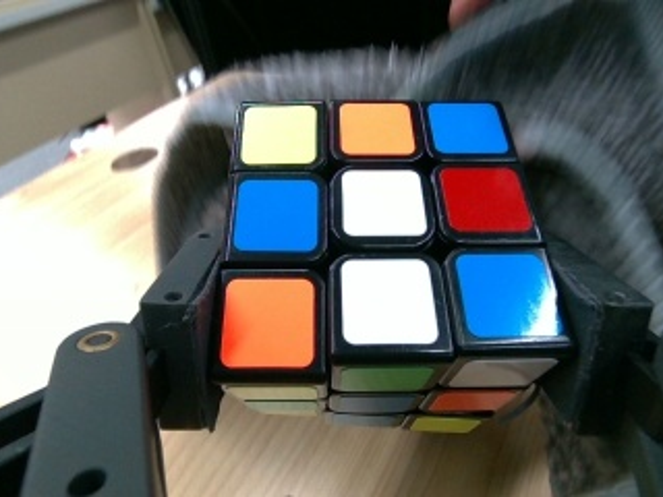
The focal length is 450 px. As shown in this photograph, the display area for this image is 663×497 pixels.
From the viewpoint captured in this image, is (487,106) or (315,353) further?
(487,106)

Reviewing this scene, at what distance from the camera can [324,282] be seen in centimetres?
8.2

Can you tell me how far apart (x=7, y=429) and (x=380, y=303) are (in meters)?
0.059

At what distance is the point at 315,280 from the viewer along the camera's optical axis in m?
0.081

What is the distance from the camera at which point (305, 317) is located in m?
0.078

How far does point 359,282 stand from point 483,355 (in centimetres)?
2.4

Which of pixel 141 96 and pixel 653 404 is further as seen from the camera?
pixel 141 96

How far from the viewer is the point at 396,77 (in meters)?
0.126

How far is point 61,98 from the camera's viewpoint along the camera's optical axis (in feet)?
4.847

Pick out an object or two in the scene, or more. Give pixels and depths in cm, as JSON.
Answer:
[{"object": "cube", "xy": [382, 249], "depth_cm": 8.4}]

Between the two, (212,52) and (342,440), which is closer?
(342,440)

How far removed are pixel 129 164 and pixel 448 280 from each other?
0.434 meters

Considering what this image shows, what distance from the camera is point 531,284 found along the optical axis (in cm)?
8.0

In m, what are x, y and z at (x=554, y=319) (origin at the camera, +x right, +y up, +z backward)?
(0.038, -0.012, -0.077)

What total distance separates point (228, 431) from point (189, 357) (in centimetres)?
14.7

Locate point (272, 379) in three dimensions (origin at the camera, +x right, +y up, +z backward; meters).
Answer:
(-0.010, -0.022, -0.074)

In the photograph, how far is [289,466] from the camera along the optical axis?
0.601 feet

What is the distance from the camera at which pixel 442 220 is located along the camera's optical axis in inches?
3.39
